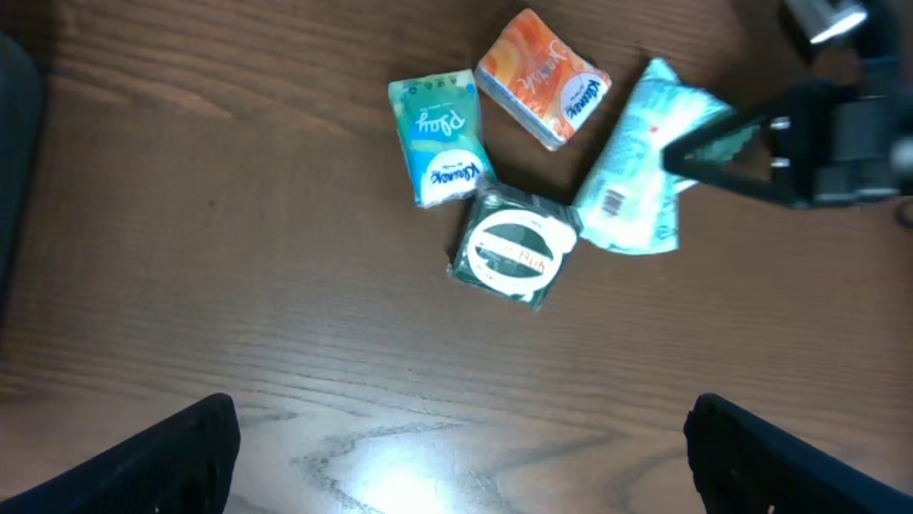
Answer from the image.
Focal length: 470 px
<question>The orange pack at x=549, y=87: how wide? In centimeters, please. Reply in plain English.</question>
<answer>To fit around the orange pack at x=549, y=87, the fingers should spread 7.3 centimeters.</answer>
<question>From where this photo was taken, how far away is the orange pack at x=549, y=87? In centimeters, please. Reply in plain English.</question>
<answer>The estimated depth of the orange pack at x=549, y=87 from the camera is 28.5 centimeters.</answer>
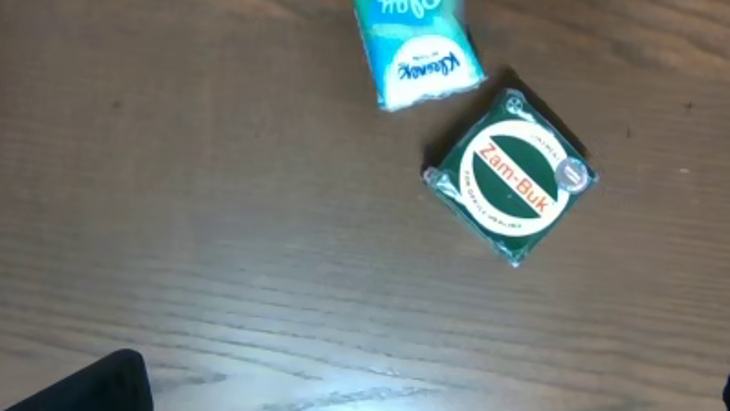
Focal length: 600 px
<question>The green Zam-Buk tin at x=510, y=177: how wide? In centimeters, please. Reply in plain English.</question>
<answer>To fit around the green Zam-Buk tin at x=510, y=177, the fingers should spread 6.1 centimeters.</answer>
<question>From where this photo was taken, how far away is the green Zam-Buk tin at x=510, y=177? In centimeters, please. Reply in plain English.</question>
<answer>The estimated depth of the green Zam-Buk tin at x=510, y=177 from the camera is 29.0 centimeters.</answer>
